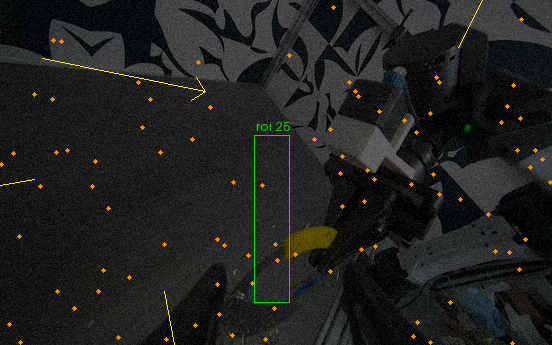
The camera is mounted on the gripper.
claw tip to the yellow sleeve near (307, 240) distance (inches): 2
